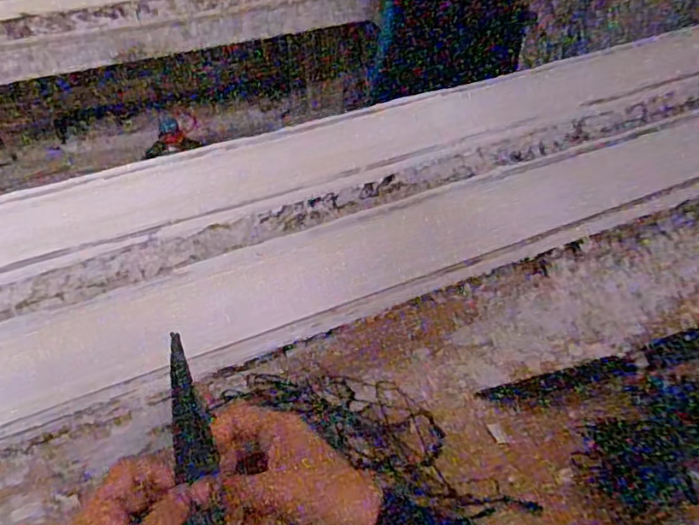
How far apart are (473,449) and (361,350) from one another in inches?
5.18

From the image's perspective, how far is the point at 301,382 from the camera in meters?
0.53

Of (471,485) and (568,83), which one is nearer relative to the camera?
(471,485)

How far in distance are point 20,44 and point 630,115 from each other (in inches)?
47.84

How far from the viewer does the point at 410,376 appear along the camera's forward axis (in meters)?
0.55

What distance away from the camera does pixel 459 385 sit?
547 millimetres

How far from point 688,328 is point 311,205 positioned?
403 mm

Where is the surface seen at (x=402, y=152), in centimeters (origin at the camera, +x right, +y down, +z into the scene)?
(6.3, -13.7, 73.0)

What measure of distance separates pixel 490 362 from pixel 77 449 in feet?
1.24

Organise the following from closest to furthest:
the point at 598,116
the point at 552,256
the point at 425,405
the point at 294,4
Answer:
1. the point at 425,405
2. the point at 552,256
3. the point at 598,116
4. the point at 294,4

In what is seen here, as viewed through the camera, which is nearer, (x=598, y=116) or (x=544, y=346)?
(x=544, y=346)

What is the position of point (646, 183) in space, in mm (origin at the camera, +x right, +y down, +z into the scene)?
(359, -98, 752)

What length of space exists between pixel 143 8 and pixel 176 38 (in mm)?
103

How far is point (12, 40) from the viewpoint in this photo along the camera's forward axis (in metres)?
1.21

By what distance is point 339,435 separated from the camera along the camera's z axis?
1.621ft

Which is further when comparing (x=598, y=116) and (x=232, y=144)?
(x=598, y=116)

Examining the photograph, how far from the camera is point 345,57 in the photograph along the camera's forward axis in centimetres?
127.0

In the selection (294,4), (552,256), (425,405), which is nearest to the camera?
(425,405)

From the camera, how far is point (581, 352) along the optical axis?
1.914 feet

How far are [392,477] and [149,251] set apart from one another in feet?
1.09

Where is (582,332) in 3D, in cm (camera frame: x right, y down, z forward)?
(22.5, 6.7, 60.1)

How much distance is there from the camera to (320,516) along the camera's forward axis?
44.4 centimetres

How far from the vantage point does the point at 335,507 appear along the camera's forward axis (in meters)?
0.45
